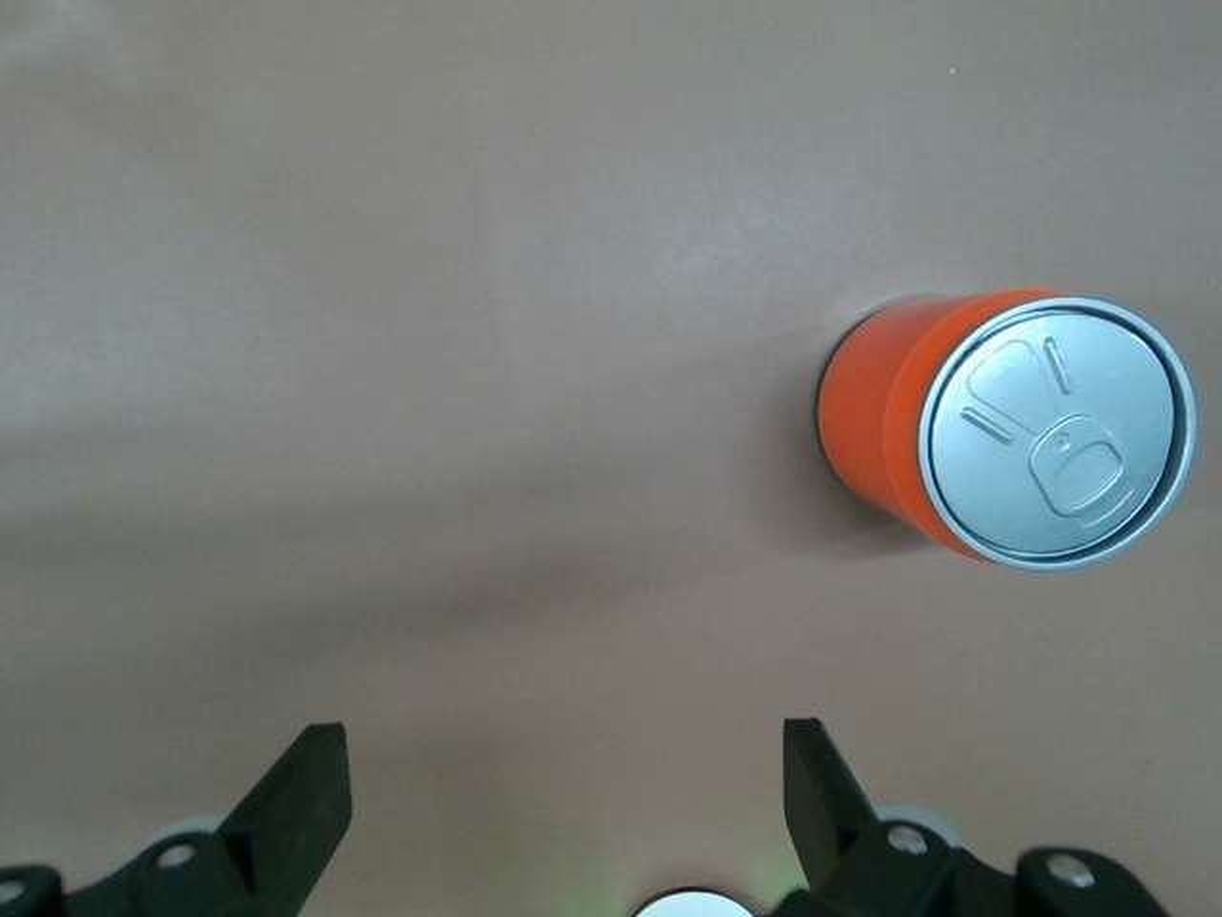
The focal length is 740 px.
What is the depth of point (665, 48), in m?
0.594
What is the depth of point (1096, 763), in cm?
69.2
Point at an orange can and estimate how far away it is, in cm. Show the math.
Position in the image: (1016, 421)
Edge pixels: (1006, 291), (1006, 562)
Span in the image = 562 − 291 = 271 px
Physical span ≈ 16.6 cm
Distance from the camera = focal length × physical span ÷ span in the image = 740 × 16.6 ÷ 271 = 45.3 cm
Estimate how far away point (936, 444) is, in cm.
44.2
